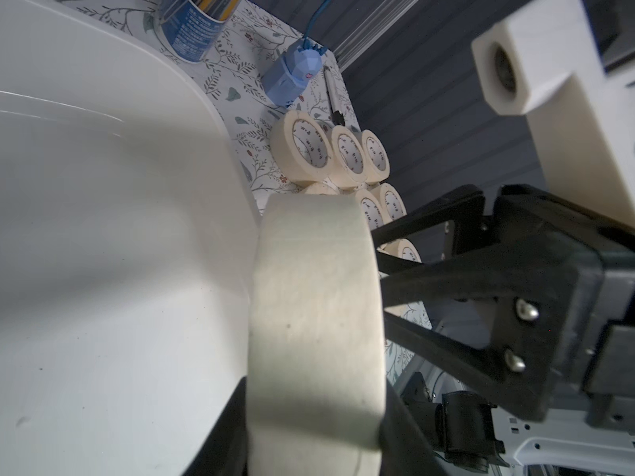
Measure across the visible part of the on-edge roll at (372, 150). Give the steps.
Actual size ≈ 11.9 cm
Endpoints: (367, 129), (379, 181)
Size in the image = √((379 − 367)² + (181 − 129)²) = 53 px
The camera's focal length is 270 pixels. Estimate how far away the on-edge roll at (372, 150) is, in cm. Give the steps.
Distance from the camera = focal length × actual size / size in the image = 270 × 11.9 / 53 = 60.6 cm
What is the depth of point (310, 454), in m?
0.070
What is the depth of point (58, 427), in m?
0.180
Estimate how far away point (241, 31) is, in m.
0.451
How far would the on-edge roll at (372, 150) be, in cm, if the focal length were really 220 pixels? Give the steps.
Distance from the camera = focal length × actual size / size in the image = 220 × 11.9 / 53 = 49.4 cm
